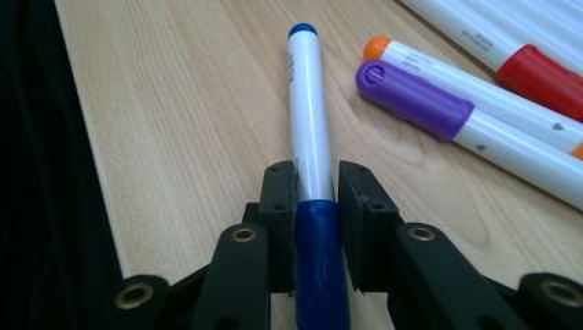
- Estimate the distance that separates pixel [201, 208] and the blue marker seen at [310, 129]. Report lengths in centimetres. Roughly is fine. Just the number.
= 5
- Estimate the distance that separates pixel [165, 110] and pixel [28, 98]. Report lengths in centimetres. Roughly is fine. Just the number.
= 14
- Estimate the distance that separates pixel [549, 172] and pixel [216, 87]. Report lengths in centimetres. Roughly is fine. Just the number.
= 14
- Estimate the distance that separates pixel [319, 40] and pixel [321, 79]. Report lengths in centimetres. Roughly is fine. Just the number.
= 5
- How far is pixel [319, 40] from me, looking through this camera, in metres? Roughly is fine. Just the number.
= 0.15
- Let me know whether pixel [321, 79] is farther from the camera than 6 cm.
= Yes
